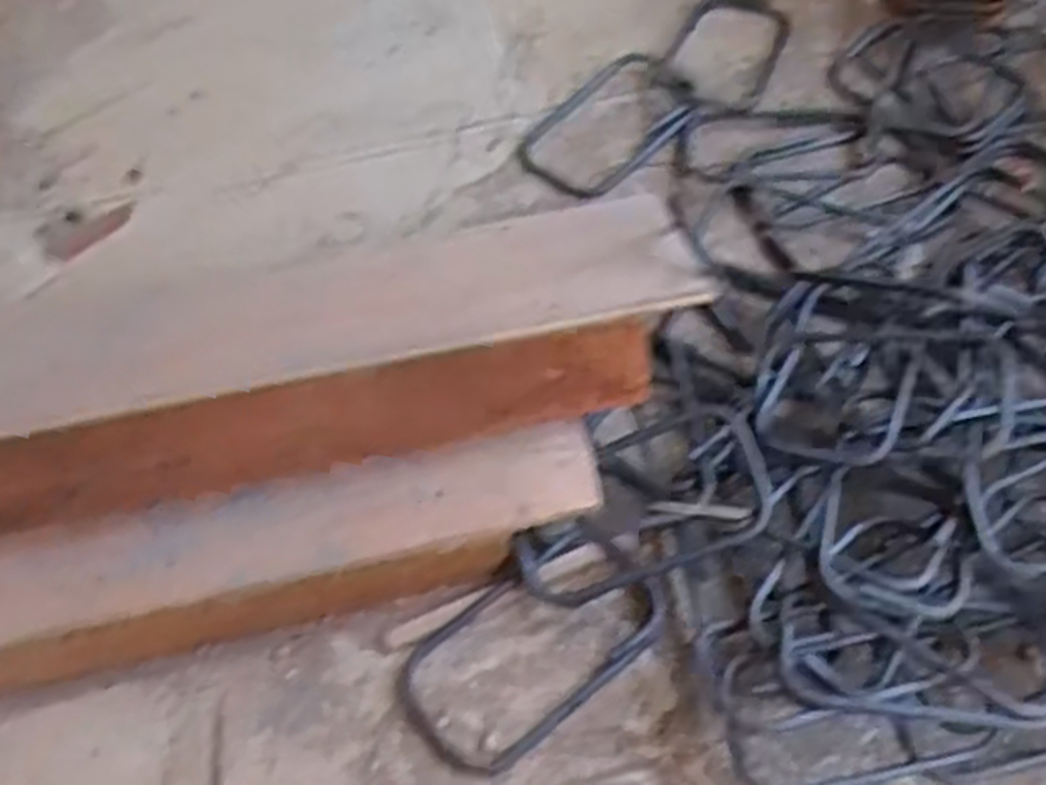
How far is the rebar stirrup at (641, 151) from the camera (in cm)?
83.5
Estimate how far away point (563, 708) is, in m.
0.601
